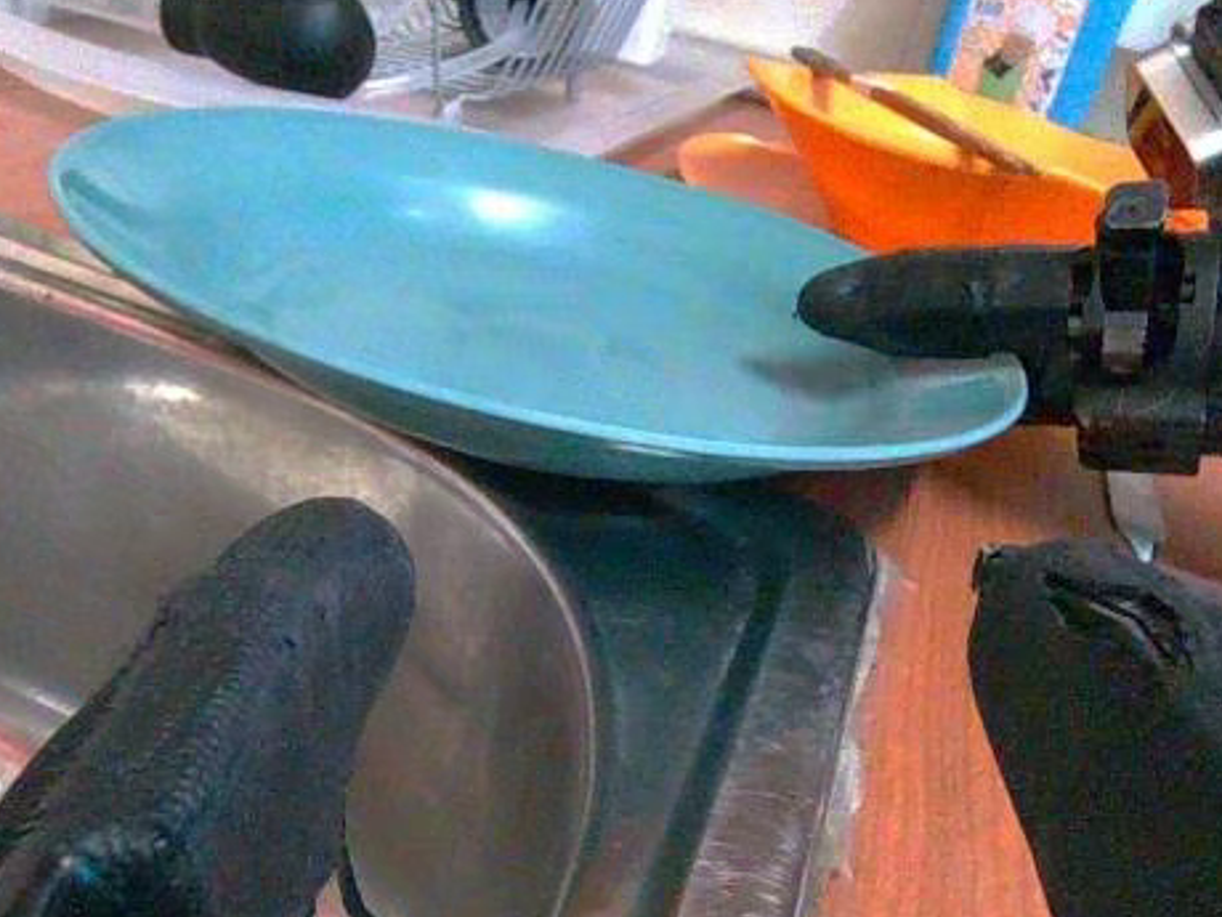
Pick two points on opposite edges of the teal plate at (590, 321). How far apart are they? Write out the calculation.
Physical size ≈ 20.4 cm
Edge pixels: (55, 188), (1008, 426)
Size in the image = sqrt((1008 - 55)^2 + (426 - 188)^2) = 982 px
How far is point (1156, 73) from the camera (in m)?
0.261
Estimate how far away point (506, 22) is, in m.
0.528
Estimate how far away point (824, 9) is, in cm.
76.4
